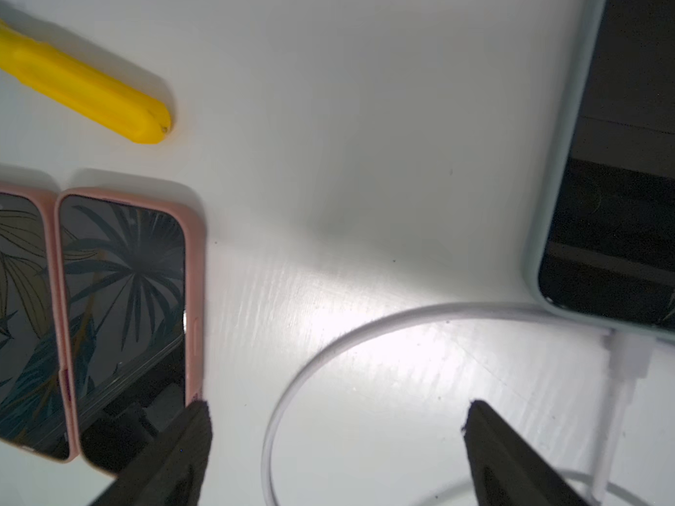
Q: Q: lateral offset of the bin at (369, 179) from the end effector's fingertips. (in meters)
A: not visible
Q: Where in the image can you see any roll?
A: not found
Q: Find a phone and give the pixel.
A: (664, 155)
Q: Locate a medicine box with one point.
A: not in view
